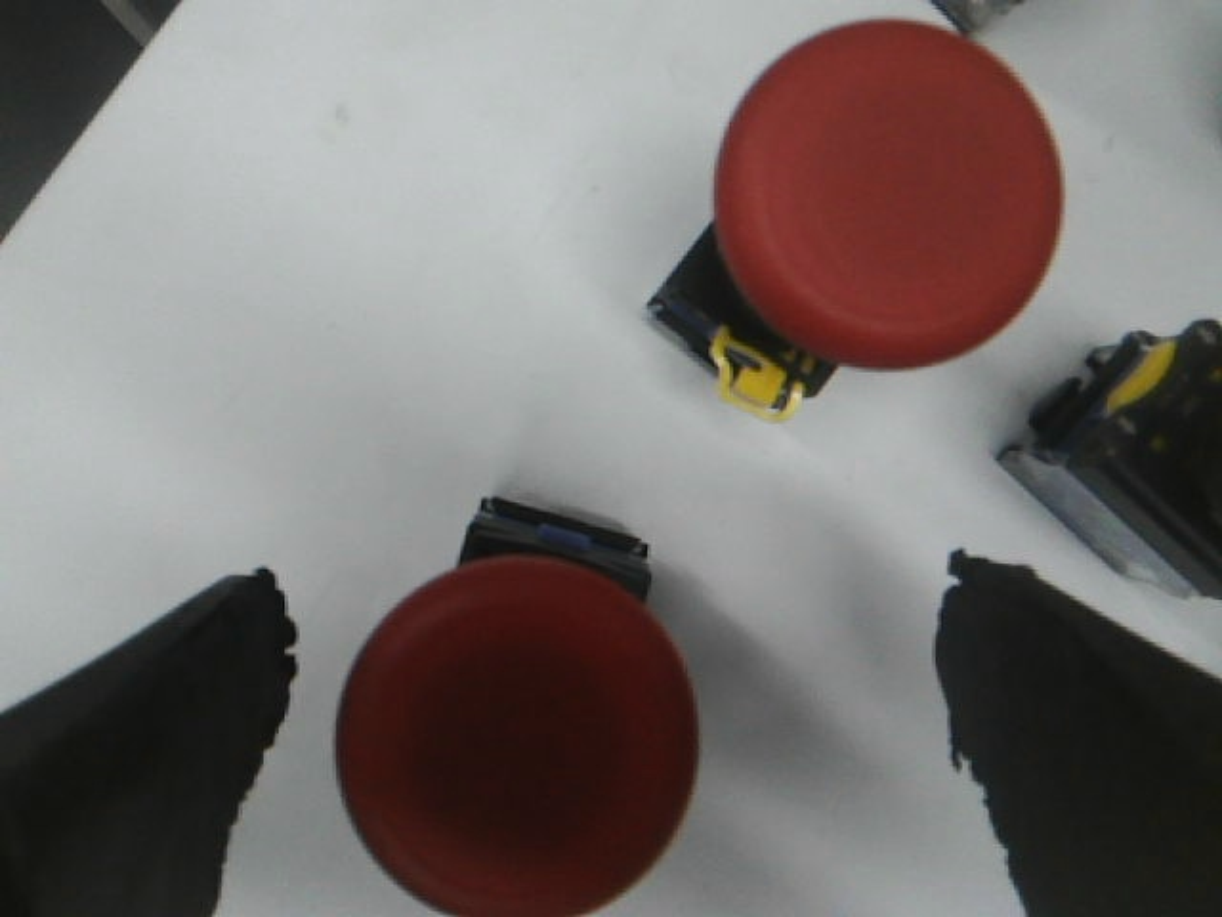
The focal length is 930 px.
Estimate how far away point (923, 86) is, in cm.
10.1
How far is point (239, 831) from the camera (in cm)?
16.9
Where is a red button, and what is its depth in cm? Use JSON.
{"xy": [888, 220], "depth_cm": 10.1}
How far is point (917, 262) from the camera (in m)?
0.101
